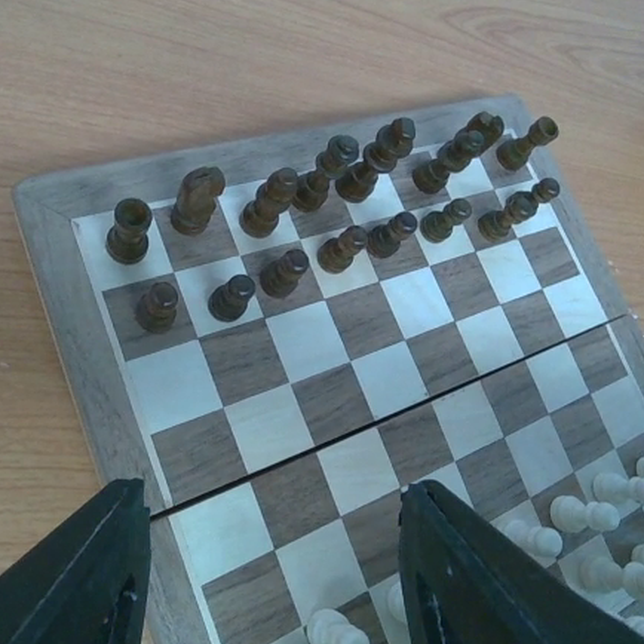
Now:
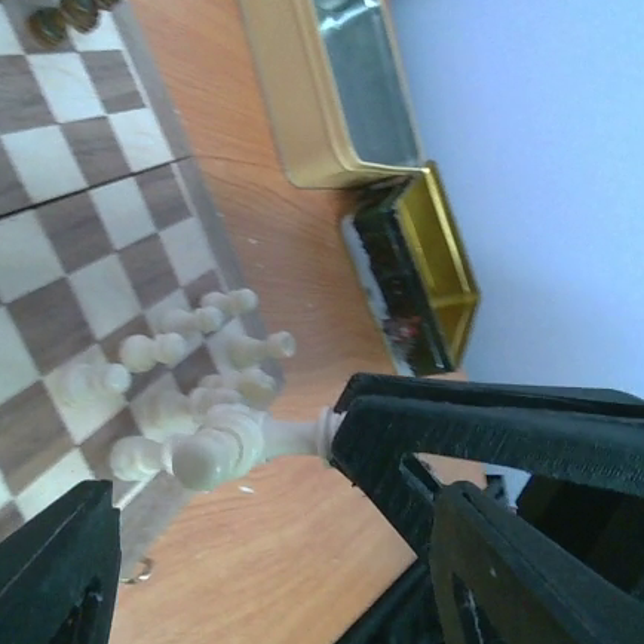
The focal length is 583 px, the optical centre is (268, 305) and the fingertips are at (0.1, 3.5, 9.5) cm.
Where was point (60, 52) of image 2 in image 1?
[503, 243]
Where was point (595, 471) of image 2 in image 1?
out of view
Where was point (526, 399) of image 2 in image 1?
out of view
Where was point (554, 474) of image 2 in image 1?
out of view
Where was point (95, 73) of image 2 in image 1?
[533, 253]
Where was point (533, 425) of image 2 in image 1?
out of view
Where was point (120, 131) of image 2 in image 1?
[555, 301]
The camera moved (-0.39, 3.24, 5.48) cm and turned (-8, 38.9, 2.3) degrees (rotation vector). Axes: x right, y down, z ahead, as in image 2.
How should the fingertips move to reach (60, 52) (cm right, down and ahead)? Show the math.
Same point in image 1: (503, 243)
Lens distortion: small
With the camera's turn undone = (503, 243) rotated by (8, -38.9, -2.3) degrees = (86, 158)
Disparity in y = 158 - 52 = 106 px
Pixels from centre = 158 - 305 = -147 px
Depth = (focal length * move down - pixels from centre * move ahead) / disparity = (583 * 3.24 - (-147) * 5.48) / 106 = (1888.92 - (-805.56)) / 106 = 2694.48 / 106 = 25.4 cm
Right of the camera: about -9.2 cm
Down from the camera: about -11.2 cm
From the fingertips = (right, down, depth) - fingertips = (-9.2, -11.2, 25.4) - (0.1, 3.5, 9.5) = (-9.3, -14.7, 15.9) cm
Between the fingers? no
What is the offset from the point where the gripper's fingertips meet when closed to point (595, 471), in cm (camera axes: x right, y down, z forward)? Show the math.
Same point in image 1: out of view, so can't triangulate
Estimated depth: about 11.0 cm
Right of the camera = (x - centre x) * depth / focal length = (595 - 268) * 11.0 / 583 = 6.2 cm
Down from the camera = (y - centre y) * depth / focal length = (471 - 305) * 11.0 / 583 = 3.1 cm
From the fingertips = (right, down, depth) - fingertips = (6.2, 3.1, 11.0) - (0.1, 3.5, 9.5) = (6.1, -0.4, 1.5) cm
Between the fingers? no
